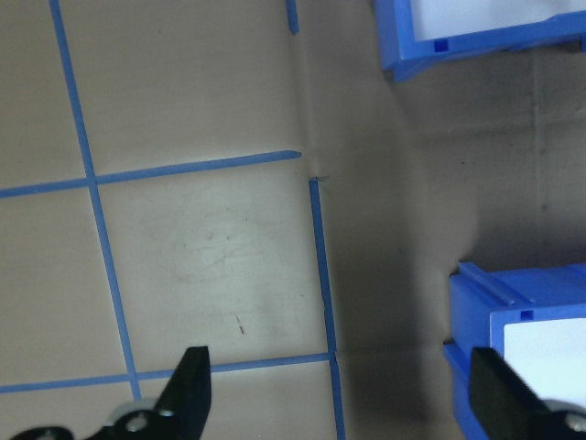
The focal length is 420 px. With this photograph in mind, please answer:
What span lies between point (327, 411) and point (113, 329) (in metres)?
0.273

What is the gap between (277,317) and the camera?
1.611ft

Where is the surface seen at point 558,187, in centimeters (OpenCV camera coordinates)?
(28.1, -3.5, 45.5)

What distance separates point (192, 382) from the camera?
0.122m

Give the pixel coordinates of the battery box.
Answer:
(516, 322)

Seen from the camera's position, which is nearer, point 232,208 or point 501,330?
point 501,330

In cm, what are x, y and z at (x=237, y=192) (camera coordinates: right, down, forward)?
(-6.5, -3.1, 46.7)

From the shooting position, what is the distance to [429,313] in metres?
0.484

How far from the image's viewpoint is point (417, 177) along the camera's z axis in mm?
458

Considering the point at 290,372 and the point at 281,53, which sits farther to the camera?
the point at 290,372

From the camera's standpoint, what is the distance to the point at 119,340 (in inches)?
19.78

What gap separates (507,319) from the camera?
343 millimetres

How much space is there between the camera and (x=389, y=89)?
1.453 ft

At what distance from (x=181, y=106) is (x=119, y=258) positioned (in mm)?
186

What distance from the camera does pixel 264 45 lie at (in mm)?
440

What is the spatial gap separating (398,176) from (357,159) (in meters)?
0.049

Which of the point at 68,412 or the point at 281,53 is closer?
the point at 281,53

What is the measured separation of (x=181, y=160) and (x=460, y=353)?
37.0cm
